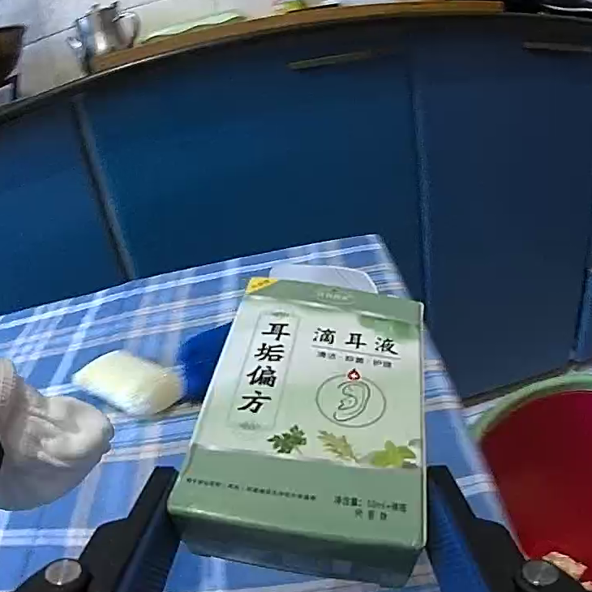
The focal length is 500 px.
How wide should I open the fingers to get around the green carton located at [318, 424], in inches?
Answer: Somewhere near 2 inches.
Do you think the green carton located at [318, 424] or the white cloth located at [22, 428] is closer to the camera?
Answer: I'd say the green carton.
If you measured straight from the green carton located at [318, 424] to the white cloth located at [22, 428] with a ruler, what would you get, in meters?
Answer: About 0.12 meters.
